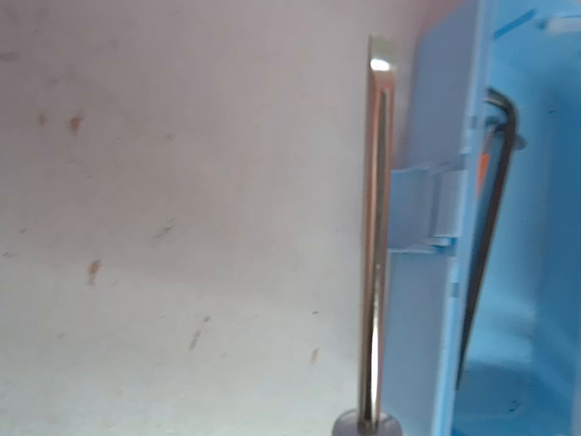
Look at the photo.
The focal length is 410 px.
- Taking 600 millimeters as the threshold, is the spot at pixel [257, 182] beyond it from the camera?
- No
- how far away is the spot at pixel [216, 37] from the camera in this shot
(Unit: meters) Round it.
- Roughly 0.24 meters from the viewpoint.
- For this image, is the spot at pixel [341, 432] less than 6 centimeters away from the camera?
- No
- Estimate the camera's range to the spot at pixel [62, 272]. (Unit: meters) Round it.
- It's 0.21 meters away.
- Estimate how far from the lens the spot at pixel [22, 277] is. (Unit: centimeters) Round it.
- About 20 centimeters from the camera.
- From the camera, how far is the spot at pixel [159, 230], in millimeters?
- The depth is 222 millimeters.
